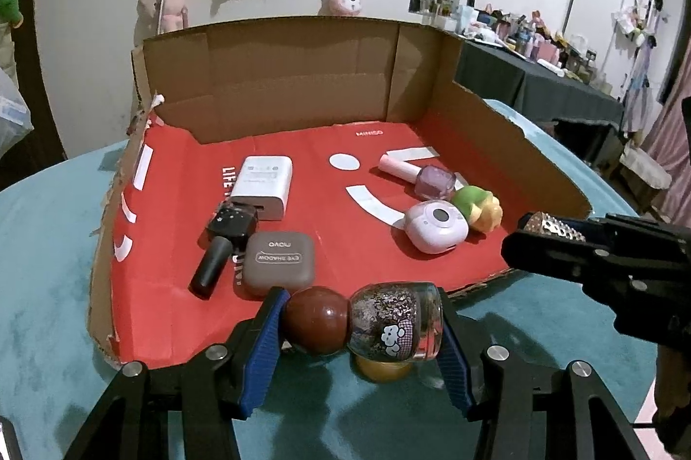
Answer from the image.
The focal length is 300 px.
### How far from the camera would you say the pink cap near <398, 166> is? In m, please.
Approximately 0.289 metres

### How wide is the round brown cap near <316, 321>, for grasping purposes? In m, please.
Approximately 0.023 metres

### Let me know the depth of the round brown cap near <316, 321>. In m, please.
Approximately 0.094 metres

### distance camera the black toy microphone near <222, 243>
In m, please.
Approximately 0.193 metres

